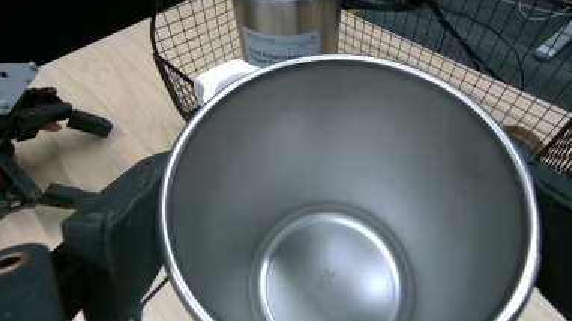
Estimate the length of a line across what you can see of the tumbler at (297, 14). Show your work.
Real size ≈ 8.0 cm
Edge pixels: (234, 14), (340, 14)
Size in pixels = 340 - 234 = 106 px
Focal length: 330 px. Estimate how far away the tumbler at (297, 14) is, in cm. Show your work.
Distance = focal length · real size / size in pixels = 330 · 8.0 / 106 = 24.9 cm
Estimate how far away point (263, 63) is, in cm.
26.4
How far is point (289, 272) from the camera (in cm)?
10.0
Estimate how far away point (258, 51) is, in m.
0.256
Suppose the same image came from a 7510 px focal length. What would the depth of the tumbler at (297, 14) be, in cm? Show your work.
Distance = focal length · real size / size in pixels = 7510 · 8.0 / 106 = 566.8 cm
